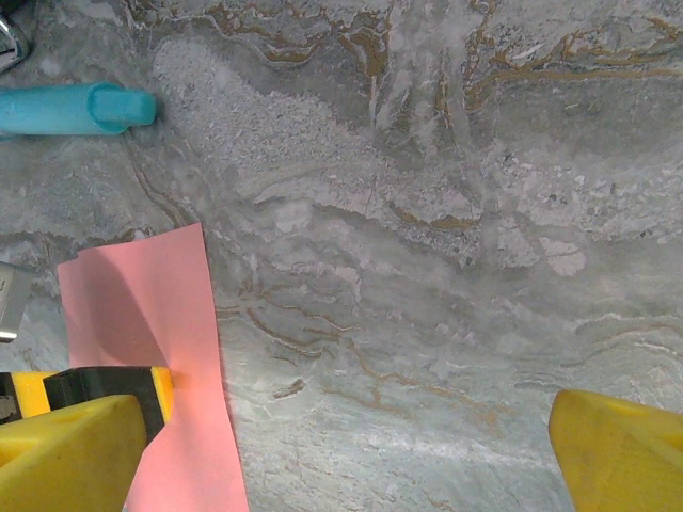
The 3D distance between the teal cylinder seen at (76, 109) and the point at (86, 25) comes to 90 mm.
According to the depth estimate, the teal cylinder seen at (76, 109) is 259 mm from the camera.
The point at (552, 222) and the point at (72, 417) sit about 155 mm from each other.
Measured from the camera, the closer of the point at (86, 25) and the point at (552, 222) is the point at (552, 222).
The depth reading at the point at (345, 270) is 200 mm.
